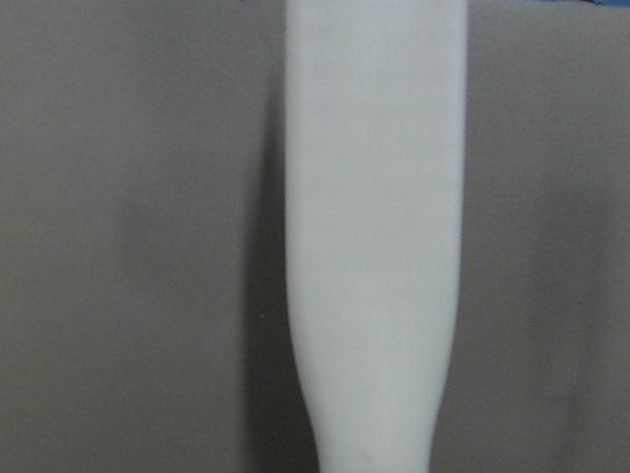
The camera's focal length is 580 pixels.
Can you measure the surface at x=10, y=318 to the surface at x=51, y=147?
=> Somewhere around 8.0 cm.
Find the distance between the surface at x=51, y=147 and the camera.
=> I'd estimate 26.1 cm.
If I drew a straight line from the surface at x=177, y=383 to the surface at x=438, y=46, how long would it be?
=> Roughly 20.2 cm.
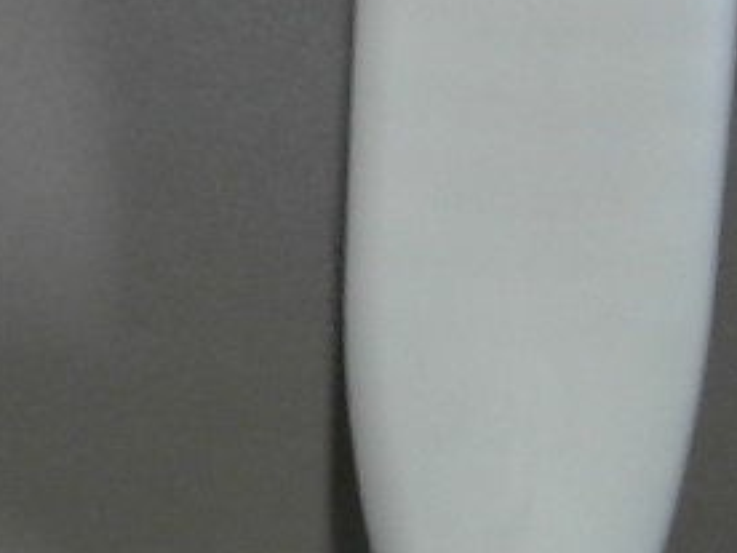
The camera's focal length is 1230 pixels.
Can you measure the surface at x=201, y=148 to the surface at x=9, y=86?
=> Somewhere around 2.9 cm.
Find the distance between the surface at x=476, y=431 and the camera.
=> I'd estimate 14.7 cm.
If I drew a straight line from the surface at x=236, y=84 to the surface at x=201, y=471, how long would it be?
=> Roughly 5.7 cm.
